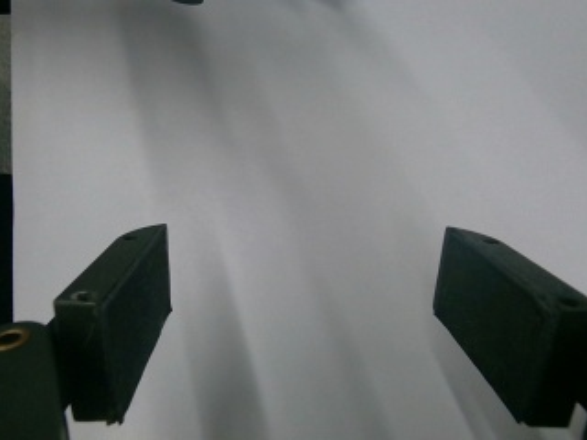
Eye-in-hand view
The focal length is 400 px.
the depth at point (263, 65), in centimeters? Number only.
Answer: 20.1
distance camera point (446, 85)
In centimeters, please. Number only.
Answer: 19.7
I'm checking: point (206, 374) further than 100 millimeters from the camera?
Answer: yes
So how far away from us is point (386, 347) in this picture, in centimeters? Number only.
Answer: 13.2
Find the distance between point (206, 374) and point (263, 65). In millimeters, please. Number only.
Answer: 150
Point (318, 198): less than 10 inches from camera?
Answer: yes
